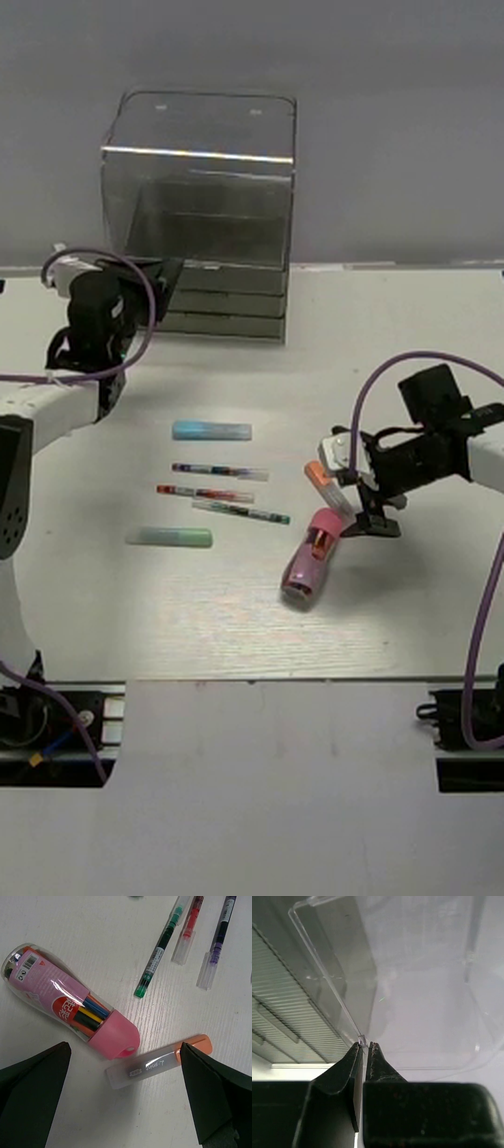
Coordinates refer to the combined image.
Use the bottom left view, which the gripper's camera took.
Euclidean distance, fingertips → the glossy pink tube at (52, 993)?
7.7 cm.
